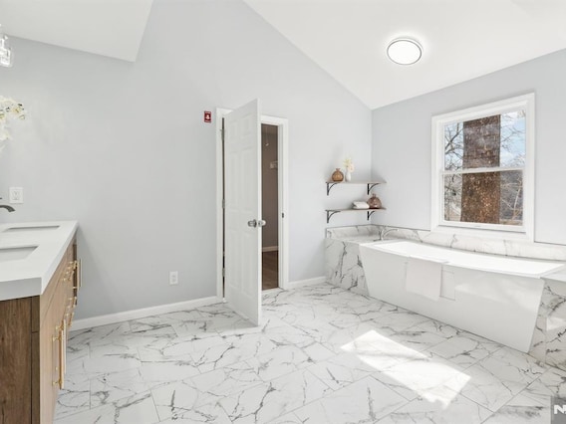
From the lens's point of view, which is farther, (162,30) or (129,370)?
(162,30)

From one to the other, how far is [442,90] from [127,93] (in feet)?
10.8

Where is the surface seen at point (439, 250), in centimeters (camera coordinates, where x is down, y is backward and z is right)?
(42, -368, 173)

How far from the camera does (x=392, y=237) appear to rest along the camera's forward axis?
4396mm

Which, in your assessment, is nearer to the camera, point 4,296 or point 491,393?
point 4,296

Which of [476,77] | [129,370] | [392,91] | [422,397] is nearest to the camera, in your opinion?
[422,397]

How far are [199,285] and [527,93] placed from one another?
3.62 meters

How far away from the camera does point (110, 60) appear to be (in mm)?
3008

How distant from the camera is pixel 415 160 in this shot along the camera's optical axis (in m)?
4.12

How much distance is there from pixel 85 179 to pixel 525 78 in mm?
4027

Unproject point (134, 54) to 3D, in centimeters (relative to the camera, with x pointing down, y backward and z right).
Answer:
(-135, -295, -127)

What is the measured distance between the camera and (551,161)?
2.87 meters

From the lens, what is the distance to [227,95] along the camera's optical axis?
361 centimetres

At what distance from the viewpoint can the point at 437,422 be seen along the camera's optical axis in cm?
169

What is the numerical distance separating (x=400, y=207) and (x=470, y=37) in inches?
79.5

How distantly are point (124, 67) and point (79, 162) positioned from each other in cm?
94

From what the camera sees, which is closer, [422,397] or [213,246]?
[422,397]

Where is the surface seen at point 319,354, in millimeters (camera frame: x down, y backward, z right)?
(1031, -2433, 264)

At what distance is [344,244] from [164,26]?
9.69 ft

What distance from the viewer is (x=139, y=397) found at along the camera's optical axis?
1.96 metres

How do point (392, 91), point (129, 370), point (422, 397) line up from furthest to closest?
point (392, 91), point (129, 370), point (422, 397)

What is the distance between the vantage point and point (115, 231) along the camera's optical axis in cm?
308

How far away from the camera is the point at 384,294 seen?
11.5ft
